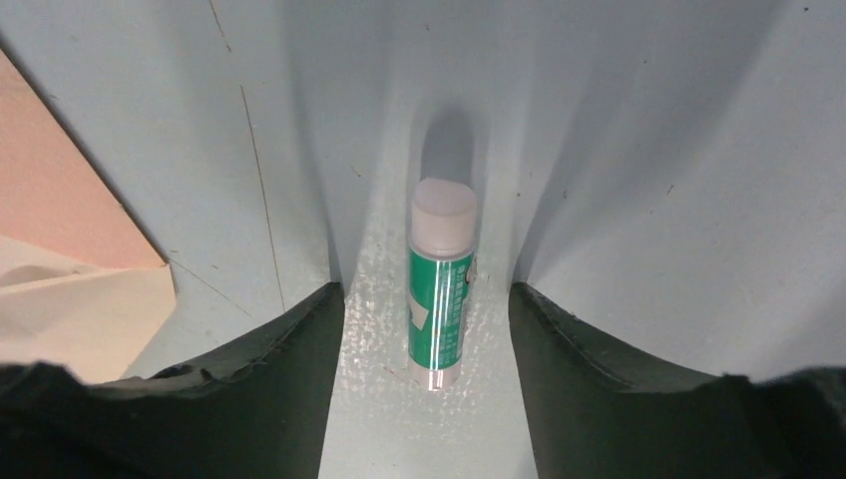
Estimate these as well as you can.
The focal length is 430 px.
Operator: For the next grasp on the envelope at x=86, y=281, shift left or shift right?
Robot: left
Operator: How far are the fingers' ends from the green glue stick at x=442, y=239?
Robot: about 38 millimeters
